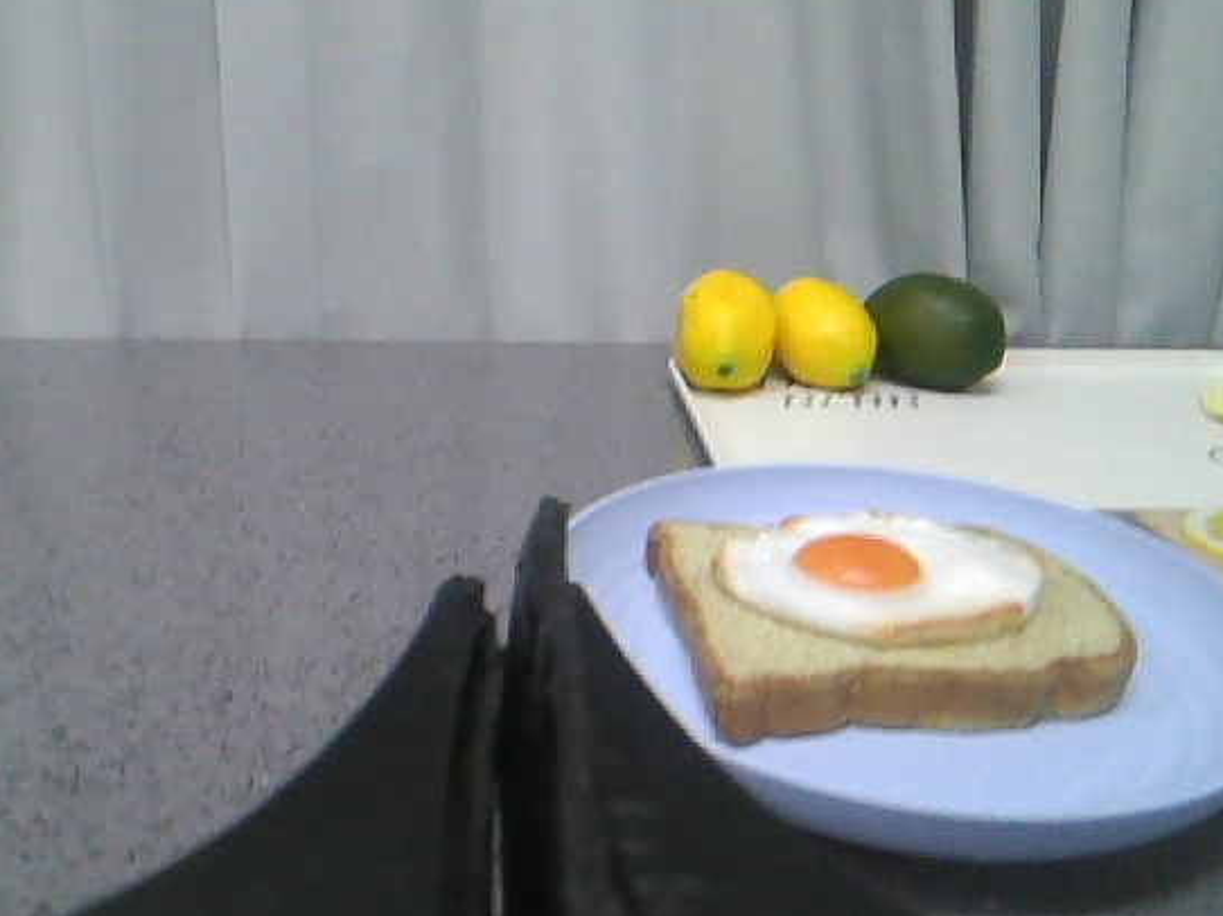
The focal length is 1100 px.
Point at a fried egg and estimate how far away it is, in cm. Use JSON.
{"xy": [869, 576], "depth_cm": 35.6}
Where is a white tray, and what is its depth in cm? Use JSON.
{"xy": [1104, 429], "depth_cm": 60.5}
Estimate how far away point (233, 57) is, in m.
0.737
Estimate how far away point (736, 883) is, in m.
0.066
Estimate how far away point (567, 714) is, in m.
0.091
